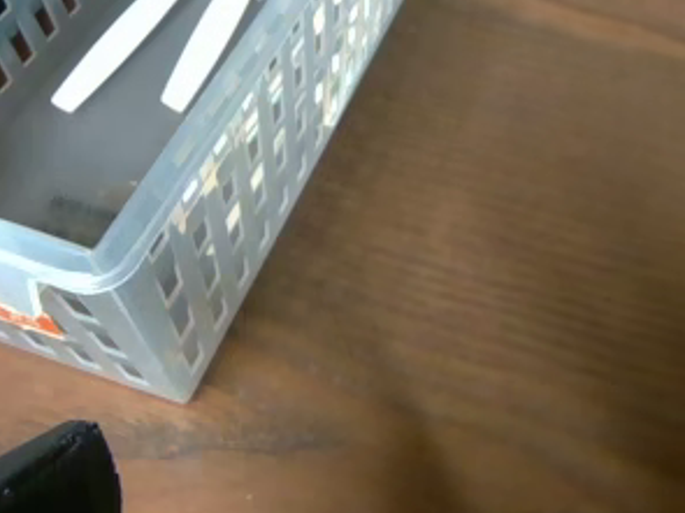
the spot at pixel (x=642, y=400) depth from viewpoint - 20.8 cm
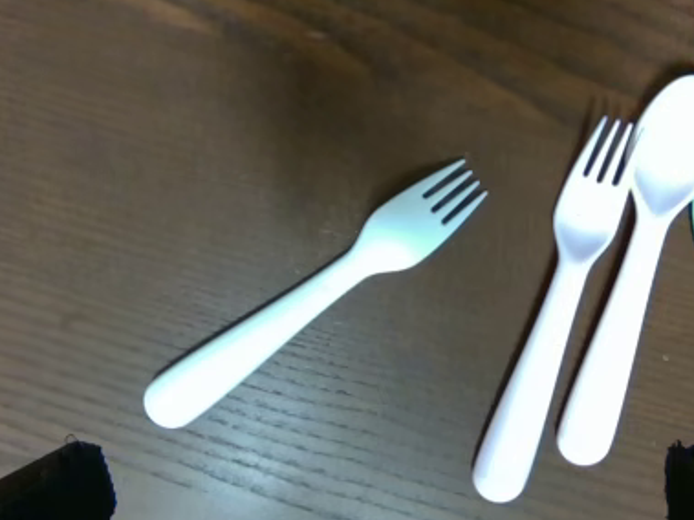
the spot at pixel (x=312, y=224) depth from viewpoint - 23.6 cm
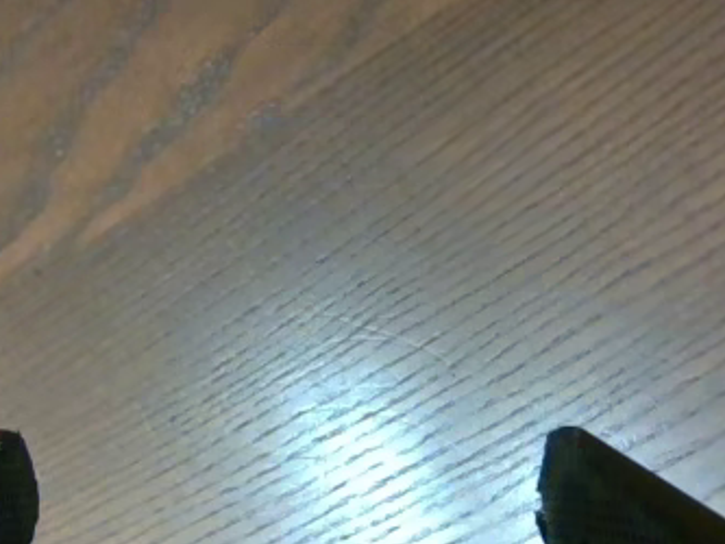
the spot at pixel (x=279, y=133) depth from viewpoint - 19.5 cm
